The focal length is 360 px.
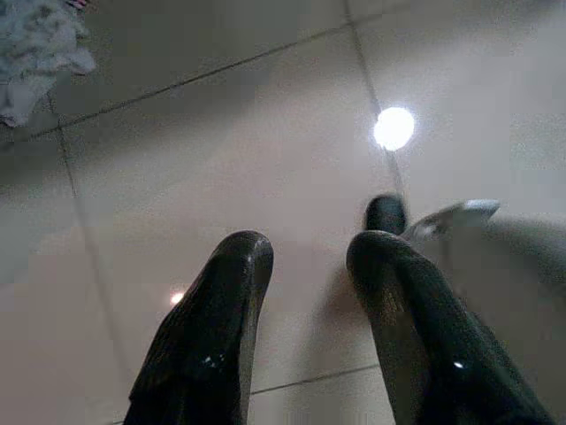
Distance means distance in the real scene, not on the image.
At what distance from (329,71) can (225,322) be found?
23.92 inches

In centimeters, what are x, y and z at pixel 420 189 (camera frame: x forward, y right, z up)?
(59.2, 21.8, 3.9)

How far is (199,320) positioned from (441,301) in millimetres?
43

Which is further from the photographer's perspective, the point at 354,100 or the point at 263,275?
the point at 354,100

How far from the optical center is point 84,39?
61.3 centimetres

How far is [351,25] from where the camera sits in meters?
0.60

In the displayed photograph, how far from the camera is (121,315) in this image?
65.6 cm

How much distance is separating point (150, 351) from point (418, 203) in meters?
0.58

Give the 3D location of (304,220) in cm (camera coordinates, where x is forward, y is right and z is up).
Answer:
(61.5, 2.9, -1.1)

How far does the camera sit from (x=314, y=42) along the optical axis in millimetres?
606

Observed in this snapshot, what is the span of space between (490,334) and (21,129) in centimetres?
83.8

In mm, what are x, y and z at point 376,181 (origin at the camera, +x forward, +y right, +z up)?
(601, 148, 53)

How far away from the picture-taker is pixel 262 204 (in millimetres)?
623

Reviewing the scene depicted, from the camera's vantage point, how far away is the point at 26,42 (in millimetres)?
601

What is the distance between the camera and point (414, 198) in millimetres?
593

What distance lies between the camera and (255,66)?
618 millimetres

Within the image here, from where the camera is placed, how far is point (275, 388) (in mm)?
616

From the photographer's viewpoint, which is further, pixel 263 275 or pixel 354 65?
pixel 354 65

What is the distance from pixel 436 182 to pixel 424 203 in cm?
3.9

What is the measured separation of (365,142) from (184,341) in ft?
1.91
